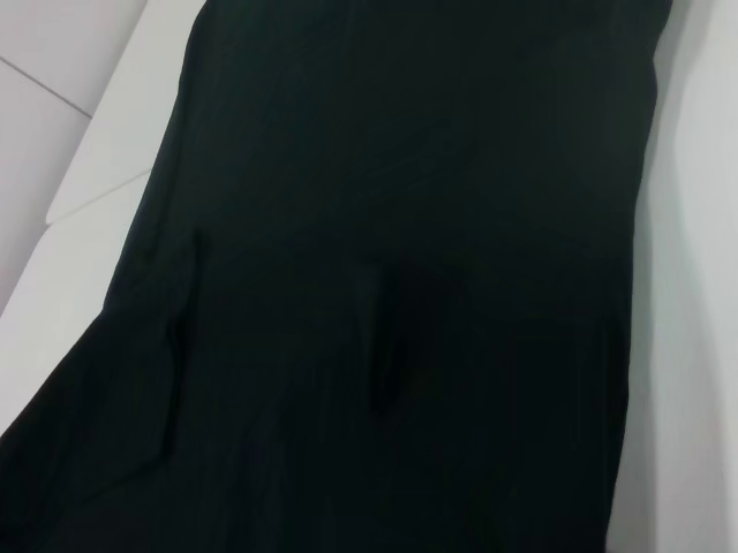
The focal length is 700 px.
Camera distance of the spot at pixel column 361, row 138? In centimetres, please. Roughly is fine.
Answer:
Maybe 42 cm.
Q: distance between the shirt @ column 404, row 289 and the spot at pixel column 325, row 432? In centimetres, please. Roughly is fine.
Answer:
Roughly 7 cm.
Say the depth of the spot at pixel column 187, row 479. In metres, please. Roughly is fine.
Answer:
Close to 0.37 m.
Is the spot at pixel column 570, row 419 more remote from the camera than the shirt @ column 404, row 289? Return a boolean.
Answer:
false
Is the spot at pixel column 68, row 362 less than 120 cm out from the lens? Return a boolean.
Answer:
true
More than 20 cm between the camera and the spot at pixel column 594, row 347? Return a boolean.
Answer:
true
